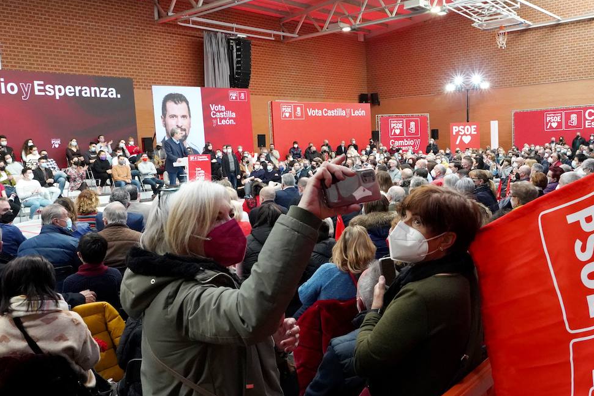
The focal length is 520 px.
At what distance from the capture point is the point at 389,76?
21.7 metres

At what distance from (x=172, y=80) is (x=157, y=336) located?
15.9 m

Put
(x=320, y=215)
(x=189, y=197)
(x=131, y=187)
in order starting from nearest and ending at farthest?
1. (x=320, y=215)
2. (x=189, y=197)
3. (x=131, y=187)

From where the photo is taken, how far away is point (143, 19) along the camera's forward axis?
50.6 feet

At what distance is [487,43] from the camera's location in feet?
62.0

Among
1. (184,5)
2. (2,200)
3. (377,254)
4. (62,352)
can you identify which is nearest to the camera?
(62,352)

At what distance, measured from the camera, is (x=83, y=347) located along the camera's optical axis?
2110 millimetres

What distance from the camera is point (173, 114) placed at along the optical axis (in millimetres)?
14595

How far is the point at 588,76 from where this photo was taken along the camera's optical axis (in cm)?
1683

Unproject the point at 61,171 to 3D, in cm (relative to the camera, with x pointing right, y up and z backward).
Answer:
(-527, 59, -1210)

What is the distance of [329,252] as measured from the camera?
3.20 meters

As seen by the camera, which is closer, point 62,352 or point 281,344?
point 281,344

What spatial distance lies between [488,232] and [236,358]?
67cm

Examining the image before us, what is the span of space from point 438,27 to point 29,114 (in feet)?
47.7

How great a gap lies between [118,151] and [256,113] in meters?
5.94

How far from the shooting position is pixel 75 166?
12.5m

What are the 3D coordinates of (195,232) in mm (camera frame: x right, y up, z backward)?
(-233, -80, -1218)

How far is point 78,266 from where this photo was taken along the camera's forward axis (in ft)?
12.2

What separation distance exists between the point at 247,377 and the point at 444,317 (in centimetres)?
48

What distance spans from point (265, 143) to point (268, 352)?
17007 mm

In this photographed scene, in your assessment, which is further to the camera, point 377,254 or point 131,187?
point 131,187

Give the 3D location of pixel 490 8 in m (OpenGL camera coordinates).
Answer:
(6.37, 6.22, -16.74)

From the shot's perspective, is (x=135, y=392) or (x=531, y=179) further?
(x=531, y=179)
